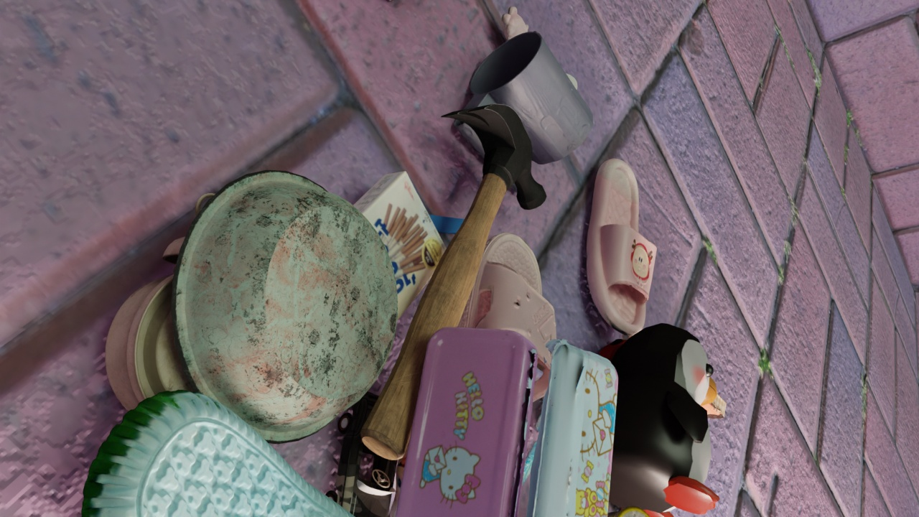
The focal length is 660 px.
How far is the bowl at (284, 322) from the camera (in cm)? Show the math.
Endpoints: (281, 170), (281, 441)
True size ~ 15.5 cm
Size in pixels = 441 - 170 = 271 px
Depth = focal length * true size / size in pixels = 660 * 15.5 / 271 = 37.7 cm
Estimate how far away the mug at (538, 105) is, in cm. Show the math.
Endpoints: (490, 52), (563, 158)
True size ~ 12.7 cm
Size in pixels = sqrt((563 - 490)**2 + (158 - 52)**2) = 129 px
Depth = focal length * true size / size in pixels = 660 * 12.7 / 129 = 65.0 cm
